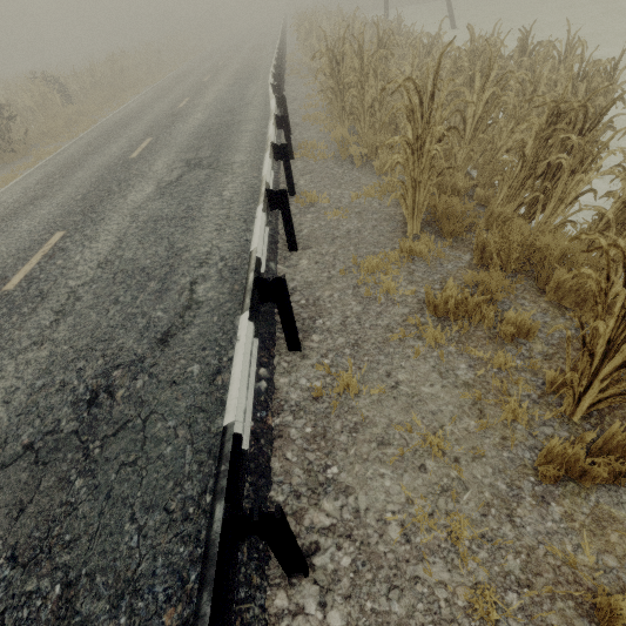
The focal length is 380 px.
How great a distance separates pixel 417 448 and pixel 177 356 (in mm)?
2437

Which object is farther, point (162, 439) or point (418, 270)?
point (418, 270)

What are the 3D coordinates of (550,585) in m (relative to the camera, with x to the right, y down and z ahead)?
(1.37, 1.58, 2.15)

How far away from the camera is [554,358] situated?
3392mm

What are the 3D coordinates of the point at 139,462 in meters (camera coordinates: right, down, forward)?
(-1.38, 1.19, 2.88)

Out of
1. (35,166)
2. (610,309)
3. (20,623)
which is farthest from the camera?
(35,166)

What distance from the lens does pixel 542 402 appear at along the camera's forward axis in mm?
3073

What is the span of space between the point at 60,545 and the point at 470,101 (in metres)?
6.12

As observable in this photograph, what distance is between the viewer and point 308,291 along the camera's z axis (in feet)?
15.3

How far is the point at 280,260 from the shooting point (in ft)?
17.3

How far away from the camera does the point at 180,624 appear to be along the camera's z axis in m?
2.07

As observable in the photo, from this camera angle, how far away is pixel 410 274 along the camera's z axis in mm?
4658

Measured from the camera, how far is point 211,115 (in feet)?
40.5

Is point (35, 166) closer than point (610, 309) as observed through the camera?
No

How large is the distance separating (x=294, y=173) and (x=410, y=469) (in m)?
6.58

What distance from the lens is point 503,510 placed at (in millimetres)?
2487

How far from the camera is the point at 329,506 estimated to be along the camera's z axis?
8.62ft

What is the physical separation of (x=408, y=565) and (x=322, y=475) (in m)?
0.80

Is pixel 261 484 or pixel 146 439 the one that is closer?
pixel 261 484

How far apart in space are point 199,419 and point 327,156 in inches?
270

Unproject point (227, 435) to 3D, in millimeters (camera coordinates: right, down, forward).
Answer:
(-482, 686, 2060)

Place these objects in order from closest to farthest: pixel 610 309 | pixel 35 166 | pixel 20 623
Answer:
1. pixel 20 623
2. pixel 610 309
3. pixel 35 166
